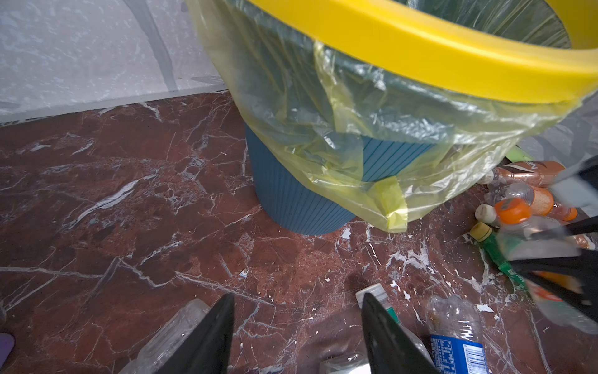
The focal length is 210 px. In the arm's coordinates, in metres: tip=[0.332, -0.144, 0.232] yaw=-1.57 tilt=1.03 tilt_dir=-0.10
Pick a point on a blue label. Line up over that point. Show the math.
Blue label: pixel (459, 356)
Where the gripper would land: (271, 317)
Error right in the picture ≈ 0.226 m
Error up in the picture ≈ -0.038 m
Picture right, in the arm's axes = (cos(yaw), sin(yaw)) = (cos(-1.57), sin(-1.57)) = (0.001, -1.000)
Picture up, in the arm's axes = (-sin(yaw), cos(yaw)) = (1.000, 0.001)
Move = error right × picture right + error up × picture up = 0.226 × (0.001, -1.000) + (-0.038) × (1.000, 0.001) = (-0.038, -0.226) m
Goal = tip + move = (0.332, -0.144) + (-0.038, -0.226) = (0.294, -0.370) m
Length of the move = √((-0.038)² + (-0.226)²) = 0.229 m
Lined up already (within 0.02 m)? 0.229 ≥ 0.02, so no
